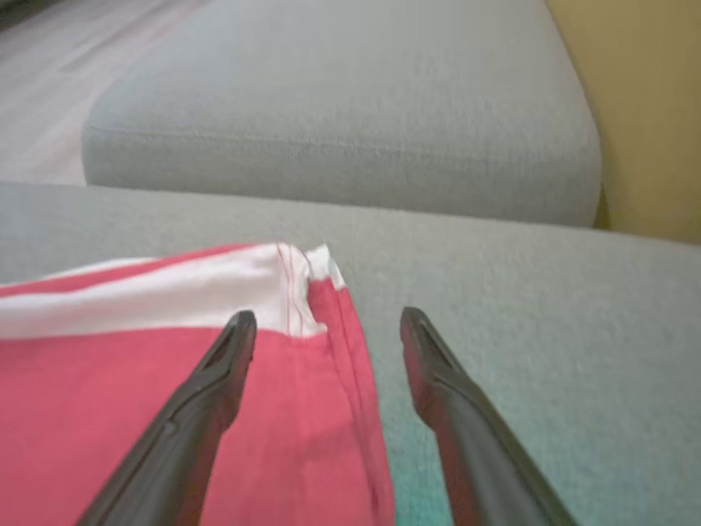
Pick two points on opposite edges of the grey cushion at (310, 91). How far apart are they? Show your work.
Physical size ≈ 48.9 cm
Edge pixels: (123, 76), (590, 115)
Apparent size = sqrt((590 - 123)^2 + (115 - 76)^2) = 469 px
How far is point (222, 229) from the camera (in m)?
0.204
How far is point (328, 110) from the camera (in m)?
0.328
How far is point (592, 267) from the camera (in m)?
0.179
